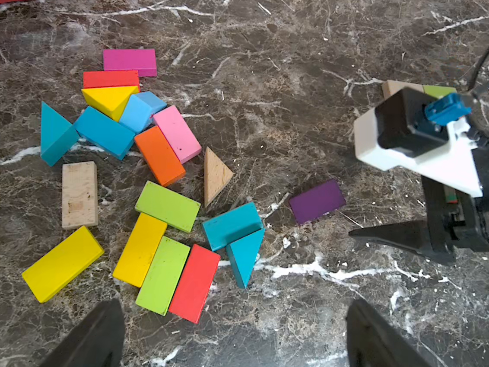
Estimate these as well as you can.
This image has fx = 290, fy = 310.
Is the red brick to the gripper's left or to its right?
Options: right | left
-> left
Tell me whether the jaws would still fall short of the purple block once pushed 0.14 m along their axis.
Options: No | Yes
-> Yes
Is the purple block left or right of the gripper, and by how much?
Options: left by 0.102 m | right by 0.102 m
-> right by 0.102 m
